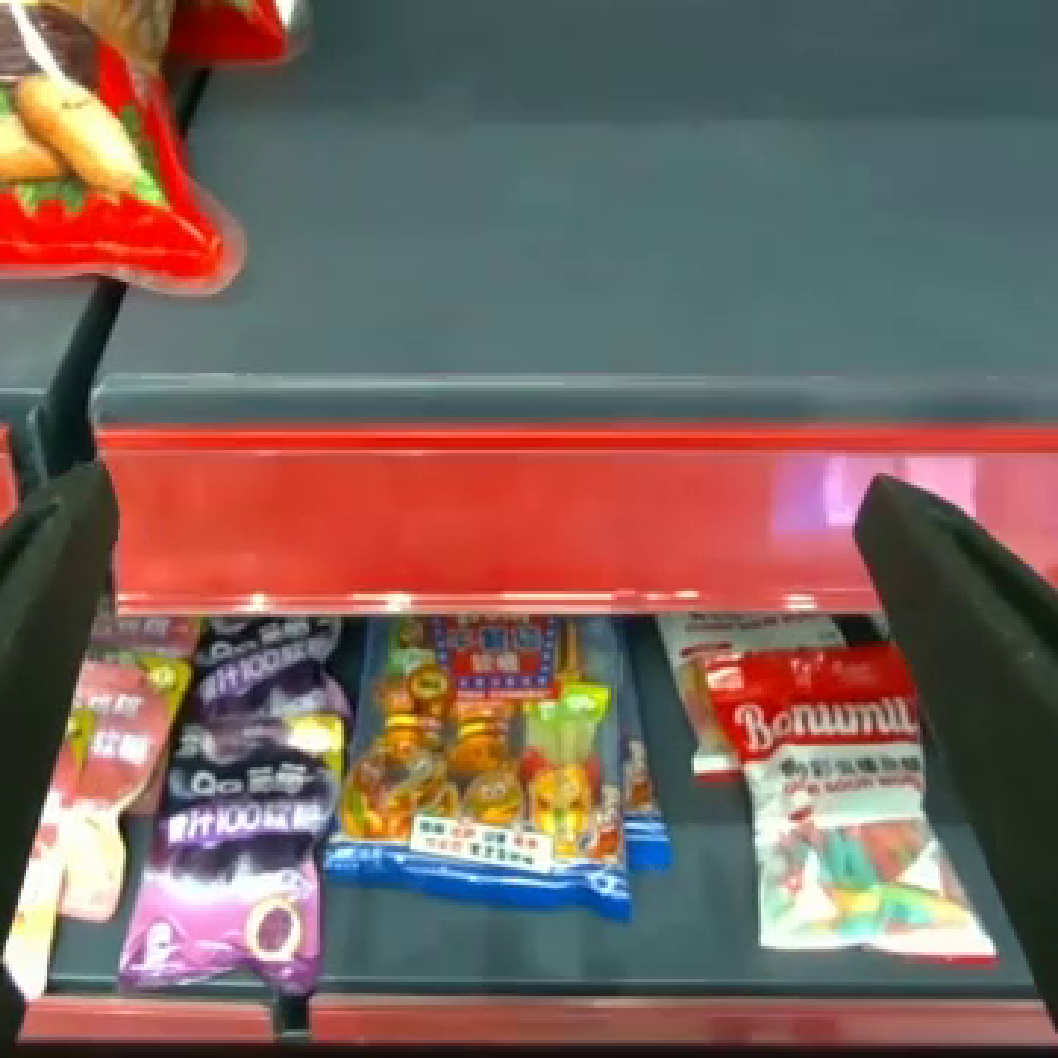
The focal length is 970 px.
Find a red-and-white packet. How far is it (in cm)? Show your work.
Location: (818, 706)
Endpoints: (815, 649), (878, 948)
Size in the image = sqrt((878 - 815)^2 + (948 - 649)^2) = 306 px
Physical size: about 14.3 cm
Distance = focal length * physical size / size in the image = 970 * 14.3 / 306 = 45.3 cm
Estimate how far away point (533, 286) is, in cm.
19.5
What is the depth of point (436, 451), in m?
0.17
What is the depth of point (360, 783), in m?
0.46
